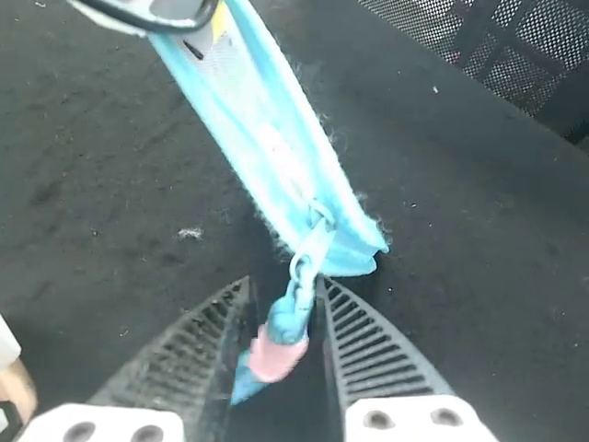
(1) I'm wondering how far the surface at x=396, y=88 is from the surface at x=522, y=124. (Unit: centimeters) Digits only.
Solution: 13
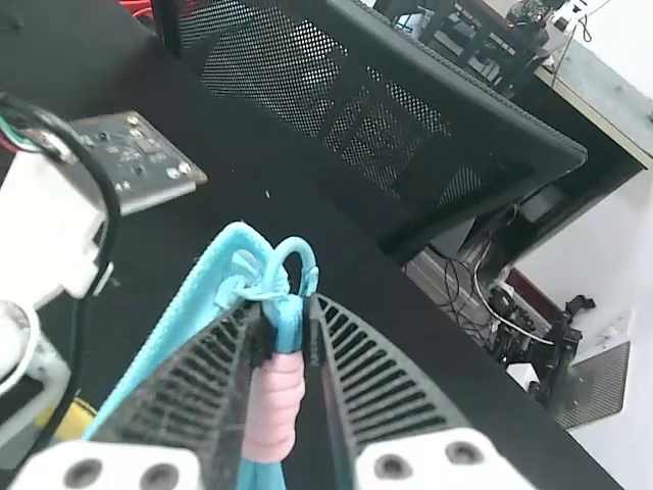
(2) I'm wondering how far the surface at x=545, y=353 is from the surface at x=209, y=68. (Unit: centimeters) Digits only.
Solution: 132
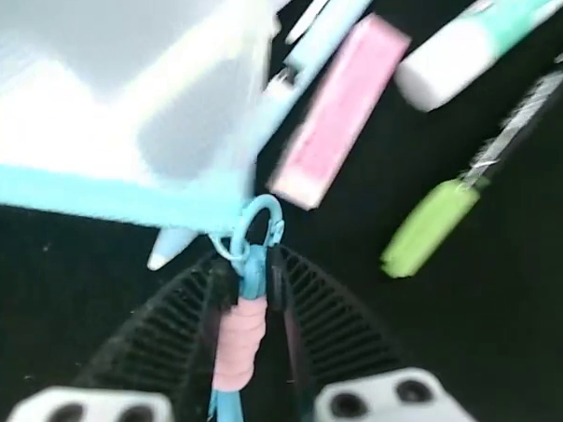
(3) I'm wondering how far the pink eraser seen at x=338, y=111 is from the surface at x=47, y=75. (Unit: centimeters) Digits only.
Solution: 9
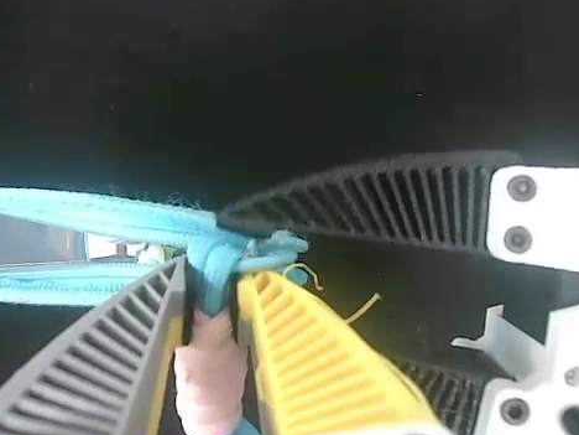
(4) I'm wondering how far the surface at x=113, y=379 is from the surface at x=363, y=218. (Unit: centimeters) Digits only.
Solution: 8
